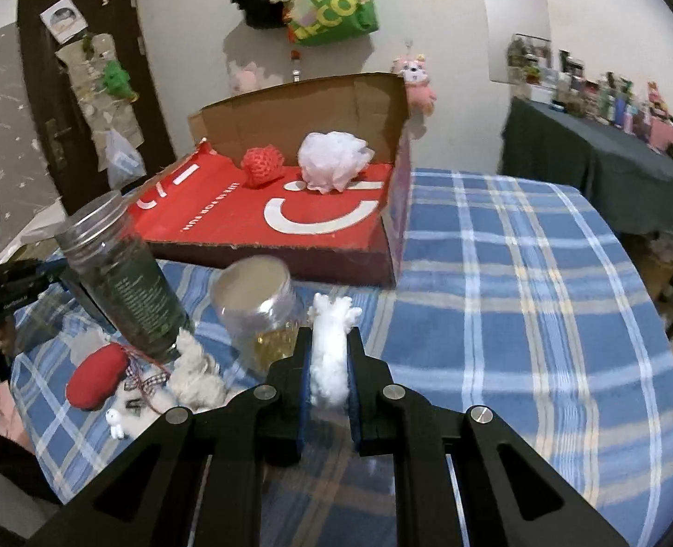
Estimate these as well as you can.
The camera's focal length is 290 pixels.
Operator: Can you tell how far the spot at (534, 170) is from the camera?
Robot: Around 73.0 cm.
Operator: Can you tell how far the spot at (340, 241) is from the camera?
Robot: Around 27.1 cm.
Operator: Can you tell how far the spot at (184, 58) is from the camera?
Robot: Around 105.4 cm.
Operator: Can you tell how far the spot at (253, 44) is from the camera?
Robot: Around 97.2 cm.
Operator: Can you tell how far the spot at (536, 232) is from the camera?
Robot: Around 24.4 cm.
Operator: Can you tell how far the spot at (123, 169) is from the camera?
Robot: Around 103.8 cm.
